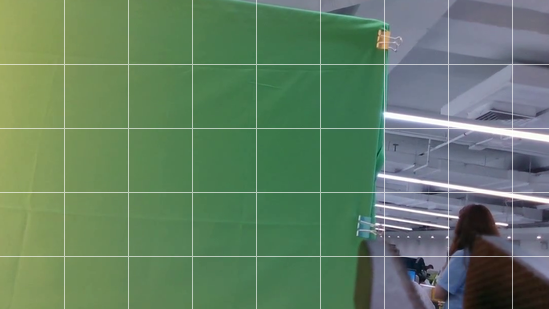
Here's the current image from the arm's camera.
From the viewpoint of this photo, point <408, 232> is 4.1 m away.
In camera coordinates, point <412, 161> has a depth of 4.1 m.
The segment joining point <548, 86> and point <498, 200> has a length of 1.6 m.
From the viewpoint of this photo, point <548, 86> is 2.9 m away.
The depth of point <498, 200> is 4.2 m.
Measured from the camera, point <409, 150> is 4.1 m away.
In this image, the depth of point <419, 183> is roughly 4.1 m.
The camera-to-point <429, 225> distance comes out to 4.1 m.
